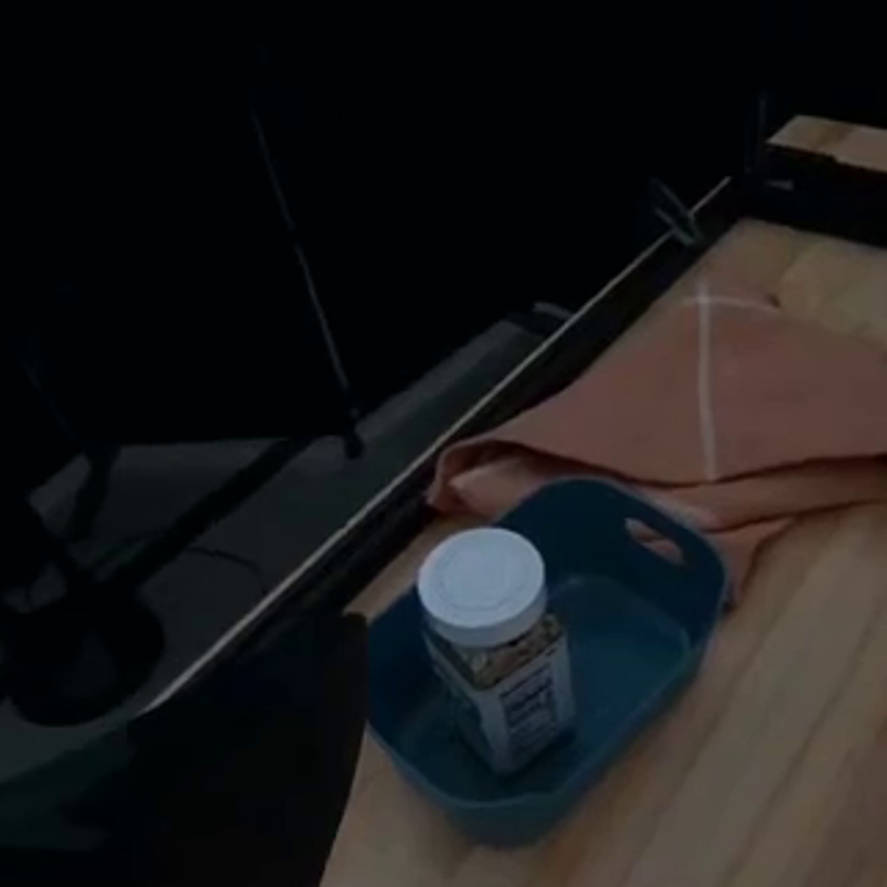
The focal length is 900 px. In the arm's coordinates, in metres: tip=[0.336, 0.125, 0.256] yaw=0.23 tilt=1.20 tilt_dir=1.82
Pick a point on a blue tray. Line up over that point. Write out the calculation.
Blue tray: pixel (632, 596)
Spot straight below the gripper: below the image
Offset right in the image ~ 0.003 m
Offset up in the image ~ 0.225 m
Image right, in the arm's axes = (cos(yaw), sin(yaw)) = (cos(0.23), sin(0.23)) = (0.974, 0.228)
Image up, in the arm's axes = (-sin(yaw), cos(yaw)) = (-0.228, 0.974)
Move = offset right * image right + offset up * image up = 0.003 * (0.974, 0.228) + 0.225 * (-0.228, 0.974) = (-0.048, 0.220) m
Target = tip + move = (0.336, 0.125) + (-0.048, 0.220) = (0.288, 0.345) m
Length of the move = sqrt((-0.048)**2 + 0.220**2) = 0.225 m
Lined up already (within 0.02 m)? 0.225 >= 0.02, so no
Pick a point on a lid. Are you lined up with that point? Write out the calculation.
Lid: pixel (477, 582)
Spot straight below the gripper: below the image
Offset right in the image ~ -0.052 m
Offset up in the image ~ 0.147 m
Image right, in the arm's axes = (cos(yaw), sin(yaw)) = (cos(0.23), sin(0.23)) = (0.974, 0.228)
Image up, in the arm's axes = (-sin(yaw), cos(yaw)) = (-0.228, 0.974)
Move = offset right * image right + offset up * image up = -0.052 * (0.974, 0.228) + 0.147 * (-0.228, 0.974) = (-0.084, 0.131) m
Target = tip + move = (0.336, 0.125) + (-0.084, 0.131) = (0.252, 0.256) m
Length of the move = sqrt((-0.084)**2 + 0.131**2) = 0.156 m
Lined up (within 0.02 m)? 0.156 >= 0.02, so no
